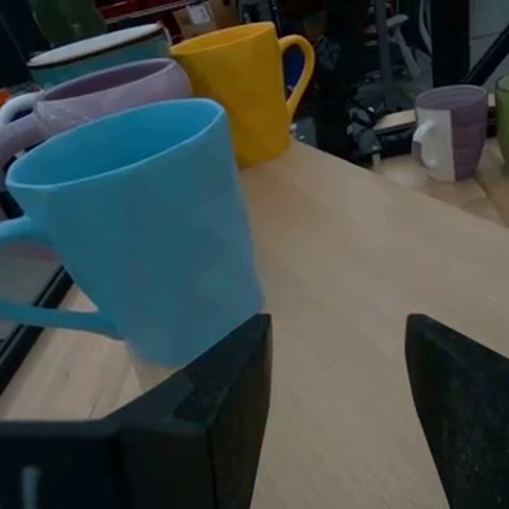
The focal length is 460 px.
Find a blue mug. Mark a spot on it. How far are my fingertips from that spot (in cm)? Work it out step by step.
Where the fingertips would meet: pixel (348, 338), depth ≈ 11.0 cm
Blue mug: pixel (125, 188), depth ≈ 15.2 cm
Forward = object depth − fingertip depth = 15.2 − 11.0 = 4.2 cm
Right of the fingertips ≈ -7.0 cm
Down from the fingertips ≈ -4.2 cm
Total distance = √(forward² + right² + down²) = √(4.2² + (-7.0)² + (-4.2)²) = 9.2 cm
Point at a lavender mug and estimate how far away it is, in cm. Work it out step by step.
Pixel: (451, 106)
Opposite edges: (450, 86), (450, 180)
Span in pixels = 180 − 86 = 94 px
Physical span ≈ 11.4 cm
Distance from the camera = focal length × physical span ÷ span in pixels = 460 × 11.4 ÷ 94 = 55.8 cm
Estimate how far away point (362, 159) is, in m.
0.67
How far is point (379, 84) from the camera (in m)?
2.95
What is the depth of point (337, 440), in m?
0.15
